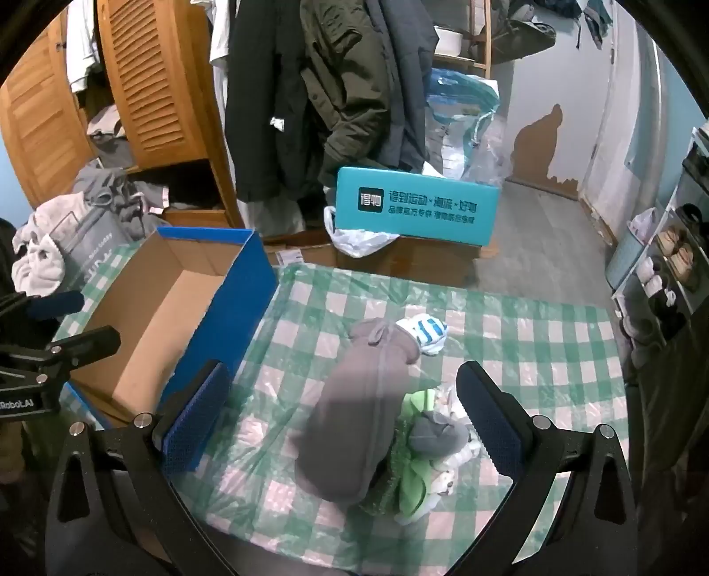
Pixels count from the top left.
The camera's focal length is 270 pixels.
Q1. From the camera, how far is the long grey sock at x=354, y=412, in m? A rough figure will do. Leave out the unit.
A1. 0.25

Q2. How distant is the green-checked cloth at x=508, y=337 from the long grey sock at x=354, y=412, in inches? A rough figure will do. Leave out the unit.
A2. 10

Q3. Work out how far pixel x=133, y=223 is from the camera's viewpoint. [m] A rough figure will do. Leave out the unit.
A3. 0.82

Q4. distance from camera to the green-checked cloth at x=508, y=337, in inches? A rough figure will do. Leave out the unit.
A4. 14

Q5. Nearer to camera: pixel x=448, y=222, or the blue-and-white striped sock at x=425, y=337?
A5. blue-and-white striped sock at x=425, y=337

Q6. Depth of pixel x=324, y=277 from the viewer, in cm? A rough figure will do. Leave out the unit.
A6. 42

